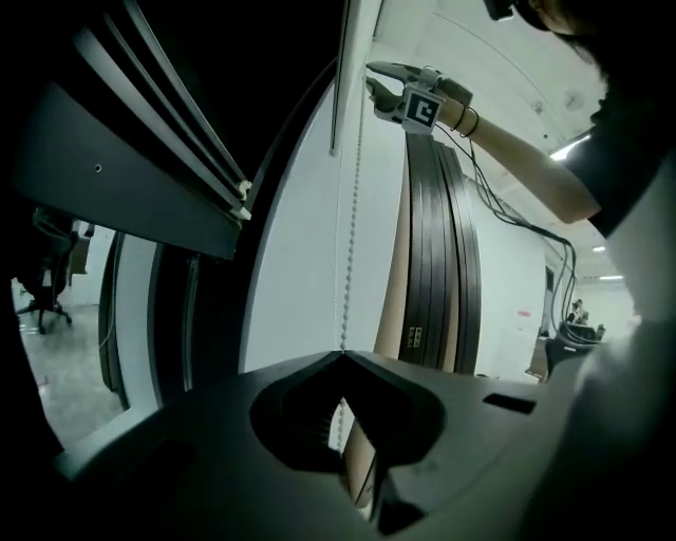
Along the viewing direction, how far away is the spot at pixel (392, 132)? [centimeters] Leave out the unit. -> 33.6
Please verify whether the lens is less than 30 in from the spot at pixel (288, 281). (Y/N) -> Y.
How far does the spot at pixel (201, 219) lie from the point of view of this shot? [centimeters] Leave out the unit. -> 15.1
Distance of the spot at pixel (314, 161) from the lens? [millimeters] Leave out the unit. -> 307
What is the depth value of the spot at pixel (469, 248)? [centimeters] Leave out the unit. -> 52.6
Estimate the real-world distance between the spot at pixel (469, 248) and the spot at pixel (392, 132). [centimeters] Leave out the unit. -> 50.8
